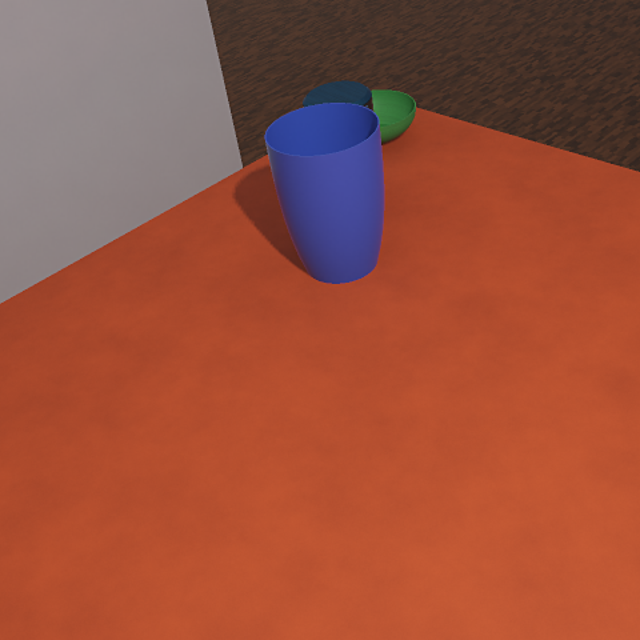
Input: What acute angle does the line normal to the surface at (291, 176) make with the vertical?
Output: About 89°.
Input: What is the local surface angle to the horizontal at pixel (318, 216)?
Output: About 87°.
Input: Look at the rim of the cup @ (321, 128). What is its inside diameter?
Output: About 10 cm.
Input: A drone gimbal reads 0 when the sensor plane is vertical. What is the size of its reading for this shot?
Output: About 38°.
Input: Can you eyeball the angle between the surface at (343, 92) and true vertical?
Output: About 90°.
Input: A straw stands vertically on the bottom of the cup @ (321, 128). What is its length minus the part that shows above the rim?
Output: About 14 cm.
